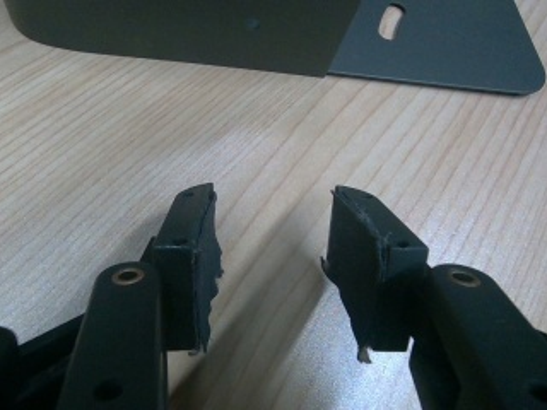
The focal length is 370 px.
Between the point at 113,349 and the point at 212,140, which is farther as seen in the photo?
the point at 212,140

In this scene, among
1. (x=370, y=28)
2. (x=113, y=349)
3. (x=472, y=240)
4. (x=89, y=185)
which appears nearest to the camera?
(x=113, y=349)

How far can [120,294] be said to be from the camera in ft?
0.20

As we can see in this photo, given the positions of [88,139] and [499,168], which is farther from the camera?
[499,168]

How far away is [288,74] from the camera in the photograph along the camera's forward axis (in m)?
0.14

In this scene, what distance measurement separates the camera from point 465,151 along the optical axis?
14.7 cm

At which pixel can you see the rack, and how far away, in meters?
(236, 35), 0.128 meters

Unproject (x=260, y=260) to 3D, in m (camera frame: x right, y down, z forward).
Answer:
(-0.004, 0.017, 0.112)

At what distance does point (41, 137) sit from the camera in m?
0.11

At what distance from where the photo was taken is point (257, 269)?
110 millimetres

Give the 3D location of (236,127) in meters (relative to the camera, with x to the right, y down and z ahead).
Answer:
(-0.013, -0.027, 0.130)

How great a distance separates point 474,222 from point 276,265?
0.239 feet

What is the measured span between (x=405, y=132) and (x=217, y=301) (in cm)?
9.5

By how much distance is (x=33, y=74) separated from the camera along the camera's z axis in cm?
12.1

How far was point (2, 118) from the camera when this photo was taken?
112 millimetres

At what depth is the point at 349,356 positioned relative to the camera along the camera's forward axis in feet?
0.35

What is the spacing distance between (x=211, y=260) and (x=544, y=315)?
111 millimetres

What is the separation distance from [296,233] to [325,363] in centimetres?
3.8
